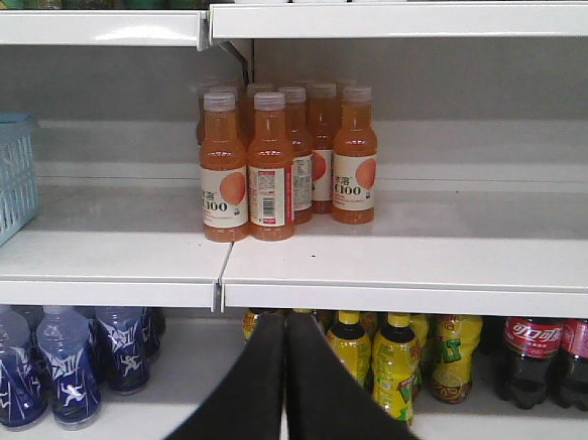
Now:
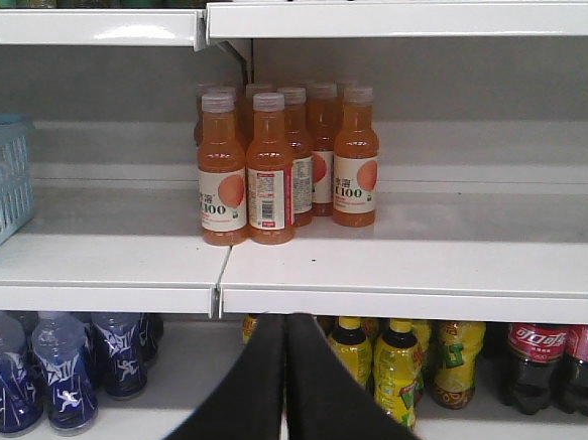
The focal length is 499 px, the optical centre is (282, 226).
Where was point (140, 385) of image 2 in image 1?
[143, 380]
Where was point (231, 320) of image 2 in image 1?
[232, 317]
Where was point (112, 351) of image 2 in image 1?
[115, 347]
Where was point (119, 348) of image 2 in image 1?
[122, 344]
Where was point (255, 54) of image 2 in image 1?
[256, 55]
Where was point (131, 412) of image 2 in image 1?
[134, 406]
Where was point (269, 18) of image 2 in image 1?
[271, 19]
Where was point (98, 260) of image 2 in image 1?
[102, 256]
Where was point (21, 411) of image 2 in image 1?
[26, 405]
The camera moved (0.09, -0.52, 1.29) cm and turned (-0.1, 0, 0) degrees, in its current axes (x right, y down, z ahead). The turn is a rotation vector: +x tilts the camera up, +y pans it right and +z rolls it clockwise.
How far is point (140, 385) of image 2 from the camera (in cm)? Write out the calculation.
In image 1: (143, 380)
Lens distortion: small
With the camera's turn undone = (143, 380) rotated by (0.1, 0, 0) degrees = (143, 379)
Shift in y = 379 - 385 = -6 px, too small to triangulate
Estimated depth ≈ 83.8 cm
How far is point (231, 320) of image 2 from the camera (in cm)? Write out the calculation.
In image 1: (232, 317)
Lens distortion: small
With the camera's turn undone = (232, 317) rotated by (0.1, 0, 0) degrees = (232, 316)
Shift in y = 316 - 320 = -4 px, too small to triangulate
Estimated depth ≈ 100.8 cm
